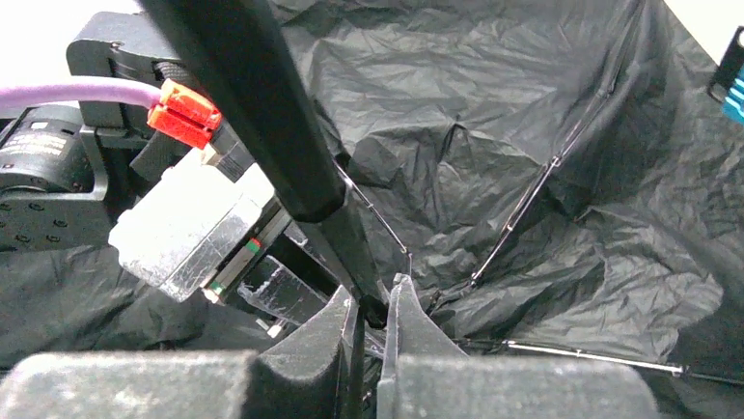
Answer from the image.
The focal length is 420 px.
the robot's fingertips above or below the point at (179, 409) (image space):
above
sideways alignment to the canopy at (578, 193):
right by 16.9 centimetres
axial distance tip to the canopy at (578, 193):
18.8 centimetres
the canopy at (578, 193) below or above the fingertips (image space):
above
